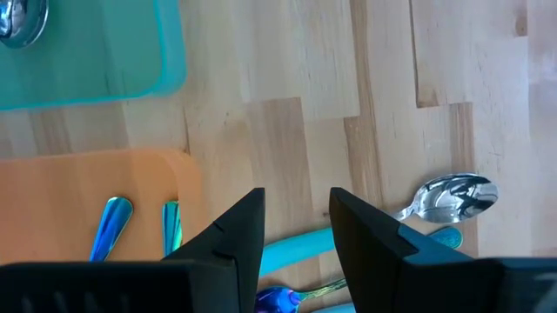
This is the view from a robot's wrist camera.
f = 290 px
Is the thin iridescent spoon located at column 171, row 208 sitting left or right of the fingertips?

Left.

Looking at this frame, how far are the fingertips from the pale blue handle located at column 298, row 248? Roughly is fine.

Approximately 0.12 m.

how far sideways is the orange tray located at column 57, row 188 from the tool tip
Roughly is fine.

Left 0.18 m.

tcp to the orange tray located at column 57, row 188 along the approach axis, how far
Roughly is fine.

Approximately 0.10 m.

State the up/down offset of the thin iridescent spoon located at column 171, row 208 from the gripper's pointing line in the gripper's frame. Roughly is fine.

Down 0.06 m.

